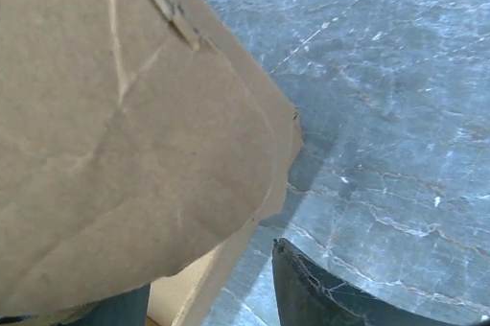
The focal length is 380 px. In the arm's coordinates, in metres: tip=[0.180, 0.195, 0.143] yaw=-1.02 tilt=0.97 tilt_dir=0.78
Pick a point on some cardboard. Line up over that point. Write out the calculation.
Cardboard: at (99, 134)
Going straight down, the gripper lands at: (211, 247)
Gap right in the picture ≈ 0.013 m (measured parallel to the ground, though from here the point appears left of the landing spot)
Gap up in the picture ≈ 0.024 m
Picture right, in the arm's axes = (cos(yaw), sin(yaw)) = (cos(-1.02), sin(-1.02)) = (0.523, -0.852)
Picture up, in the arm's axes = (-sin(yaw), cos(yaw)) = (0.852, 0.523)
Move = gap right * picture right + gap up * picture up = 0.013 * (0.523, -0.852) + 0.024 * (0.852, 0.523) = (0.027, 0.001) m
Goal = tip + move = (0.180, 0.195) + (0.027, 0.001) = (0.207, 0.196) m
Distance to move = sqrt(0.027^2 + 0.001^2) = 0.027 m
Lined up before moving (within 0.02 m)? 0.027 >= 0.02, so no
